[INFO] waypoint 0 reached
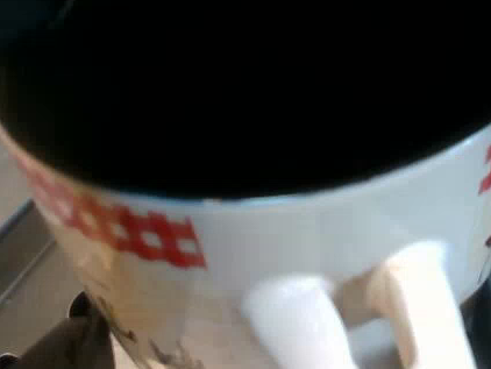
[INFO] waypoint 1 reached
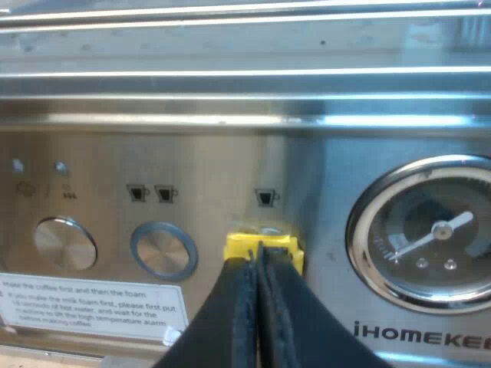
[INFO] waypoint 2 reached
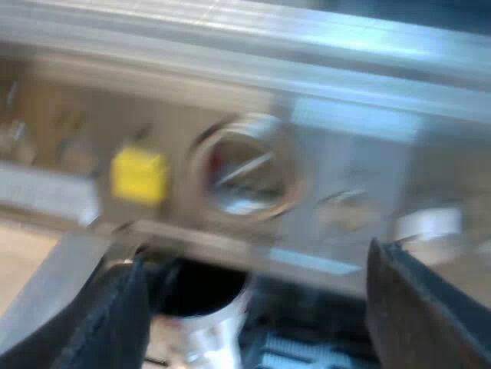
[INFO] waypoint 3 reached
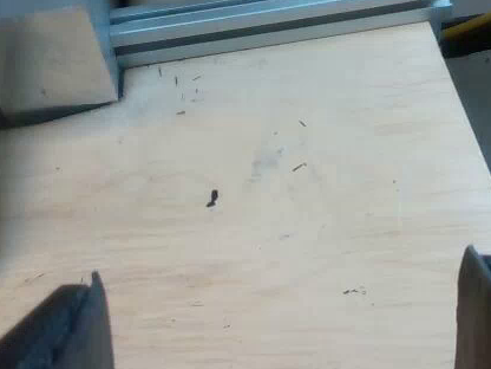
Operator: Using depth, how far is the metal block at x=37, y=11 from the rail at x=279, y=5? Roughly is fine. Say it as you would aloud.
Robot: Six inches.
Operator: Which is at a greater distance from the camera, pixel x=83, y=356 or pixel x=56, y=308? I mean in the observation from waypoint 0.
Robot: Pixel x=56, y=308.
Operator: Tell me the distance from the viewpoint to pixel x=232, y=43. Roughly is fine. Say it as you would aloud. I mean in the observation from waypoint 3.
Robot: Twenty inches.
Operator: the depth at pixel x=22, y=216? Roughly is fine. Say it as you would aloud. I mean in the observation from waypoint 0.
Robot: Ten inches.
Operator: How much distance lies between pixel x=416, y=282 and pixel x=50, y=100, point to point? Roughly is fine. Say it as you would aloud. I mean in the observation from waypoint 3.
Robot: Eleven inches.
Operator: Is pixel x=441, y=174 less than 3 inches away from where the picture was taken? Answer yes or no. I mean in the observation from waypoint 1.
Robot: No.
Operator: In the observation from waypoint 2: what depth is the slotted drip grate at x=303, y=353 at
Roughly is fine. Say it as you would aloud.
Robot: Sixteen inches.
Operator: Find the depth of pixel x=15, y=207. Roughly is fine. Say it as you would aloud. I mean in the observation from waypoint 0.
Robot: Ten inches.
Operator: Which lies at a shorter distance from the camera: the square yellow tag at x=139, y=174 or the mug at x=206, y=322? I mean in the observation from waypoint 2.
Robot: The square yellow tag.
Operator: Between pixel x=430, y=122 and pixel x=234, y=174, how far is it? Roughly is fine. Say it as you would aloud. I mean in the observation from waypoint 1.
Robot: Three inches.
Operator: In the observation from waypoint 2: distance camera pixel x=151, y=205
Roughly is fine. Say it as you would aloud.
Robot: Nine inches.
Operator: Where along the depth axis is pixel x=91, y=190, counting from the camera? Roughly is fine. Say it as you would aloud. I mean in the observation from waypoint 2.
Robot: Nine inches.
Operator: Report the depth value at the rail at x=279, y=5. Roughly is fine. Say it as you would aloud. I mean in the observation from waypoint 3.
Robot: Twenty inches.
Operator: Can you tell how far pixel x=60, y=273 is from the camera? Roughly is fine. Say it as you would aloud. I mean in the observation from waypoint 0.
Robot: Nine inches.
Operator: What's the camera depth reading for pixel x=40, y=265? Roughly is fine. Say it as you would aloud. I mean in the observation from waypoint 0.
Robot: Nine inches.
